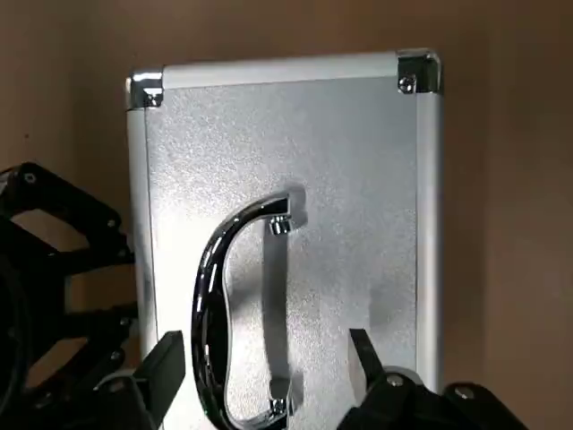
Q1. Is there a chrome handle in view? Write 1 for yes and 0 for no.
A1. 1

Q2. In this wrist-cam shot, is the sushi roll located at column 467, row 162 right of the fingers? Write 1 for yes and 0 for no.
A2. No sushi roll in view, so I can't say.

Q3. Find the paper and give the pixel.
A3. The camera can't see the paper from here.

